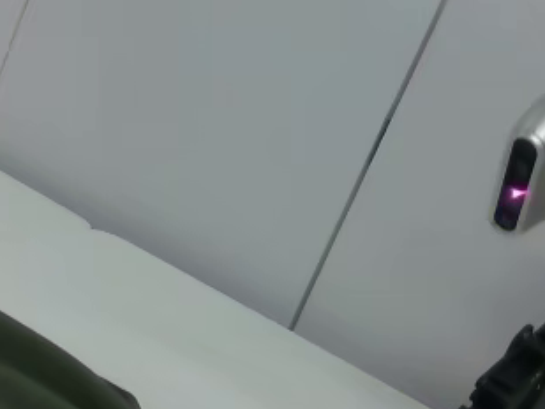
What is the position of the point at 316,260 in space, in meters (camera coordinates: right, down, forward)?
(0.039, 0.050, 0.974)

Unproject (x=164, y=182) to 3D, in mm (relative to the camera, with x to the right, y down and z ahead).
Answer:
(-102, -21, 1019)

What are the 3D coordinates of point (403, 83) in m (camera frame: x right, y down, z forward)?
(0.112, -0.105, 0.946)

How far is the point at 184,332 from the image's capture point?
0.812m

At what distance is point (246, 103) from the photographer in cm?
99.1

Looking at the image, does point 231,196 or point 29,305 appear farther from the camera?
point 231,196

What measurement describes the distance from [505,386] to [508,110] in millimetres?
333

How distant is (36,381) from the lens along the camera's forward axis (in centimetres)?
58.2

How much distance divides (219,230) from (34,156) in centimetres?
21.1

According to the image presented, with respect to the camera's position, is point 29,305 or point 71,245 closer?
point 29,305

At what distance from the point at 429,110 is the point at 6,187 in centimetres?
39.4

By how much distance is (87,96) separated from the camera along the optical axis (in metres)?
1.041

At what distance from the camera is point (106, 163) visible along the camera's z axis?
103.8 cm

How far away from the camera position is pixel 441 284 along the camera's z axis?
940mm

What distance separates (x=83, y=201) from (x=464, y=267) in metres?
0.369

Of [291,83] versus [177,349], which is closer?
[177,349]

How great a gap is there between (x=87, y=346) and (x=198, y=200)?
336 mm

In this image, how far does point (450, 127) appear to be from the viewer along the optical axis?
93.4 cm

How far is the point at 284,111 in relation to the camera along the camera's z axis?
979 millimetres

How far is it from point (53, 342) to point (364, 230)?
36.9 cm

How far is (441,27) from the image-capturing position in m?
0.935
